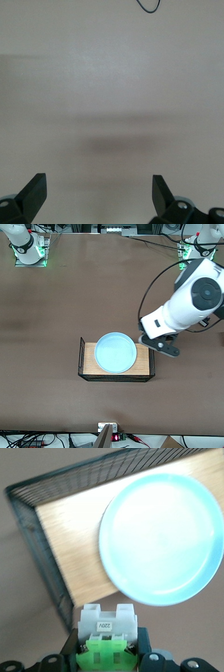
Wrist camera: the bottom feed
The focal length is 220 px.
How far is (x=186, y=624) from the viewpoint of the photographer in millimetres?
529

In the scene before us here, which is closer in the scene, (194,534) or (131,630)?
(131,630)

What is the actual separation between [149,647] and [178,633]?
438 mm

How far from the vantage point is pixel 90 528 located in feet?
1.003

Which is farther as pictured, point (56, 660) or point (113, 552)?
point (113, 552)

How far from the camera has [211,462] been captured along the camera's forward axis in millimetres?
323

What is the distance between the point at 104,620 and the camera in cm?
13.6

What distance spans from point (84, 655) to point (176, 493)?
264 mm

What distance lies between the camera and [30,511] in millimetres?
293

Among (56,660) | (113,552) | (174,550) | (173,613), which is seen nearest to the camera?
(56,660)

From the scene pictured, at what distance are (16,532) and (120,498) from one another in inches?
10.13

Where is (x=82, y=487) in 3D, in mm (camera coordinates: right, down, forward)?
(-40, -97, 297)

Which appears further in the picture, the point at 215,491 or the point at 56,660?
the point at 215,491

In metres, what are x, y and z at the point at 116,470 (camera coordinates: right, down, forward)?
(0.005, -0.116, 0.285)

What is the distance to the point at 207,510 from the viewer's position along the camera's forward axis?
12.59 inches

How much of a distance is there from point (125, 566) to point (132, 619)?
184mm

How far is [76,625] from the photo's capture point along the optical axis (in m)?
0.488

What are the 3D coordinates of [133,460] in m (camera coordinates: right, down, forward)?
(0.026, -0.123, 0.272)

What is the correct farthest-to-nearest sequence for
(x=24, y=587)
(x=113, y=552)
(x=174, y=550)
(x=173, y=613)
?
(x=173, y=613) > (x=24, y=587) > (x=174, y=550) > (x=113, y=552)

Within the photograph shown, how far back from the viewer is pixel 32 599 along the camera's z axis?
1.543 feet

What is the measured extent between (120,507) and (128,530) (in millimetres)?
33

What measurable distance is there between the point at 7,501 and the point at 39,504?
19.0cm

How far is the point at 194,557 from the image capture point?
333 millimetres
